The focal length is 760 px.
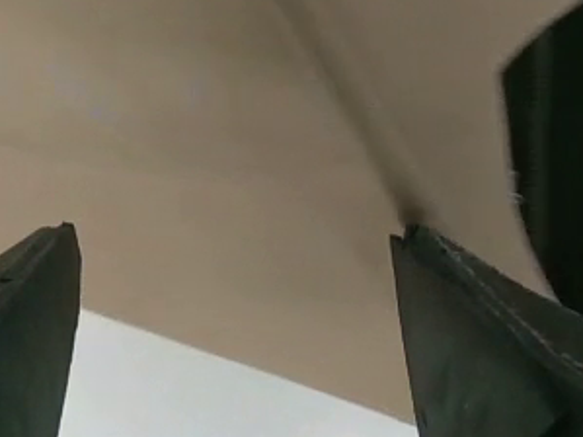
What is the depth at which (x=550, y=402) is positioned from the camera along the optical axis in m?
0.079

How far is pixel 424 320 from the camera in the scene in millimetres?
130

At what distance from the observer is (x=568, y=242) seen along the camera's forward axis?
414 millimetres

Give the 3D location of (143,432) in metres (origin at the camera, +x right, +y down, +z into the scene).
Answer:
(-0.093, 0.132, 0.481)

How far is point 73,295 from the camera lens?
0.142 metres

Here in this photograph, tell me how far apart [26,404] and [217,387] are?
36.2cm

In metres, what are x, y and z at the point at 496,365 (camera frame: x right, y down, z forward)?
(0.024, 0.017, 0.094)

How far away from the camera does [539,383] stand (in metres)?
0.082

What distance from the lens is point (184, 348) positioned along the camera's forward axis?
472mm

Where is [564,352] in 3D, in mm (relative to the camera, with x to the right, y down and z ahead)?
(30, 15, 88)

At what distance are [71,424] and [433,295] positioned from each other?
16.66 inches

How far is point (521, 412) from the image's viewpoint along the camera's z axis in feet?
0.286

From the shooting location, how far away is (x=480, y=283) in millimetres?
111

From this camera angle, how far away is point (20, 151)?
25.4 cm
